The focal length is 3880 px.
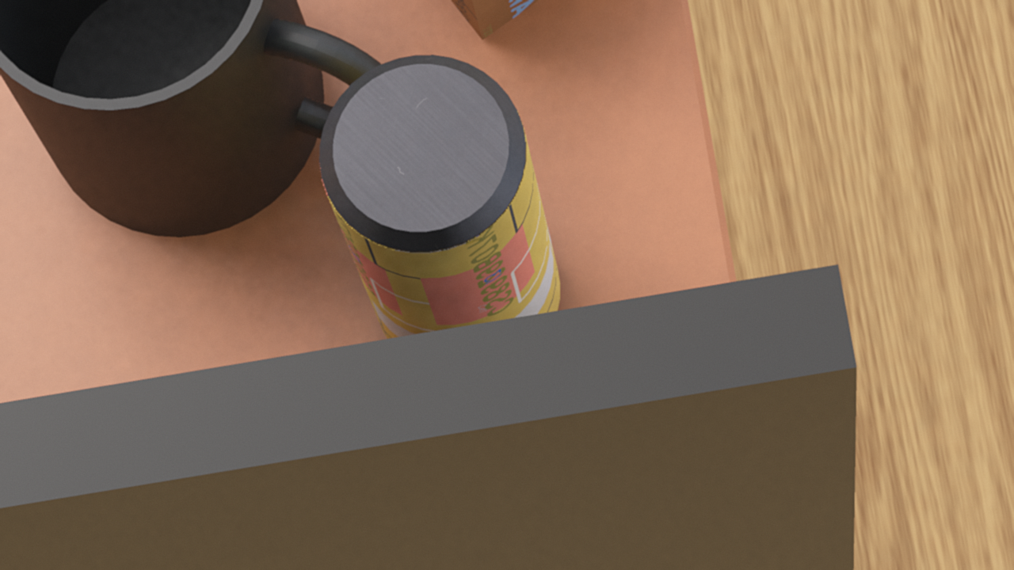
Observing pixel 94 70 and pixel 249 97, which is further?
pixel 94 70

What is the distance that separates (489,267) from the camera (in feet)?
3.313

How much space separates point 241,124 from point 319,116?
0.139 feet

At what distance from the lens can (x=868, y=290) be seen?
209.0cm

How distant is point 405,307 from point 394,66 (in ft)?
0.249

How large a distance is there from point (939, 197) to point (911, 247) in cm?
3.2

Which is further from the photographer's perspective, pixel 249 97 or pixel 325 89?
pixel 325 89

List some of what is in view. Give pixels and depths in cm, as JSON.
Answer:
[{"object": "mug", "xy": [186, 128], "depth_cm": 104.3}]

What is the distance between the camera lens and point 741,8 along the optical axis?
214.3 cm

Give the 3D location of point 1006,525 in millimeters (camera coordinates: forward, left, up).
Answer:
(2047, -263, -127)

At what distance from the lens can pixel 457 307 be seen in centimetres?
103.1

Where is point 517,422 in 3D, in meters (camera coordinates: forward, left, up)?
(0.713, -0.002, -0.025)

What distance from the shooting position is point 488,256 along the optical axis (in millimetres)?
1001

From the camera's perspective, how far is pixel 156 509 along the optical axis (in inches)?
28.90

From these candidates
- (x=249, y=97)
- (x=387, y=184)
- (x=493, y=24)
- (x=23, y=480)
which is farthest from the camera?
(x=493, y=24)

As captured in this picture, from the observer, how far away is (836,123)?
83.43 inches

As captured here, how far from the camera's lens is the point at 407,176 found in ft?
3.226

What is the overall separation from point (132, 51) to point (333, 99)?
61 millimetres
